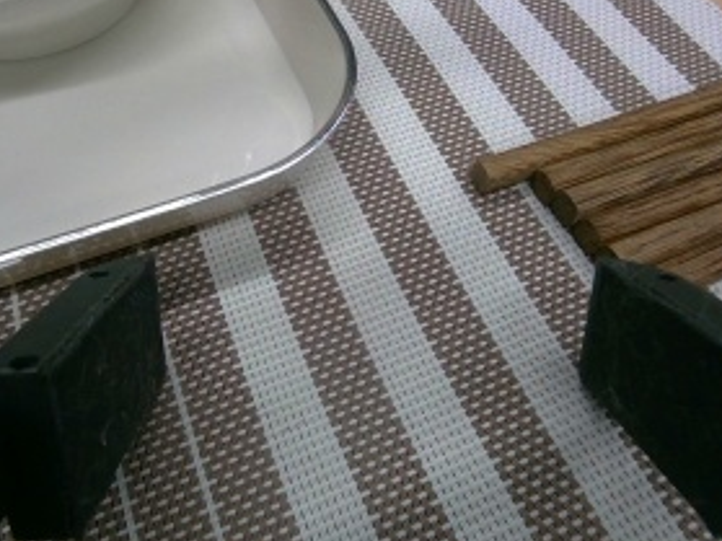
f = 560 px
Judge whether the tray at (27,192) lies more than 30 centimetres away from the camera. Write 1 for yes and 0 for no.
0

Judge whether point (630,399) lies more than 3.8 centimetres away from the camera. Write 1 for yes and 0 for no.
1

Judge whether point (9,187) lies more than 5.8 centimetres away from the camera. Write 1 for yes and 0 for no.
1

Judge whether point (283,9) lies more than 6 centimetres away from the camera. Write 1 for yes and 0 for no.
1

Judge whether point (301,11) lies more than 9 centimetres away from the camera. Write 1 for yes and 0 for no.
1

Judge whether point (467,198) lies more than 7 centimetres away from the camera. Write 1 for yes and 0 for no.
1

